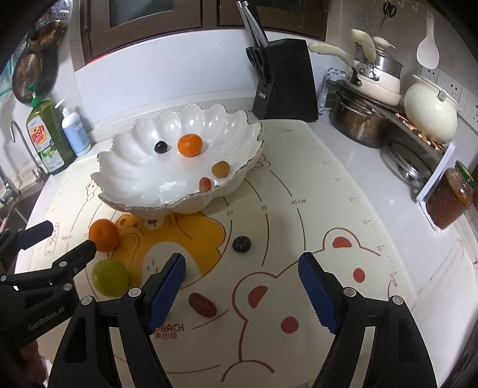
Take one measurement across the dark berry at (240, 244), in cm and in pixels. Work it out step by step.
Real size ≈ 2.1 cm
Edges: (232, 244), (250, 244)
Size in pixels = 250 - 232 = 18 px
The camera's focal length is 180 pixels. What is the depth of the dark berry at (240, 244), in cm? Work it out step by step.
Depth = focal length · real size / size in pixels = 180 · 2.1 / 18 = 21.0 cm
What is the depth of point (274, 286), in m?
0.191
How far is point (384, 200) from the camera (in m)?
0.278
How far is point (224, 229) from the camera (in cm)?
23.8
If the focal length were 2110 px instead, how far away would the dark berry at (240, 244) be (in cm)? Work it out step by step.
Depth = focal length · real size / size in pixels = 2110 · 2.1 / 18 = 246.2 cm
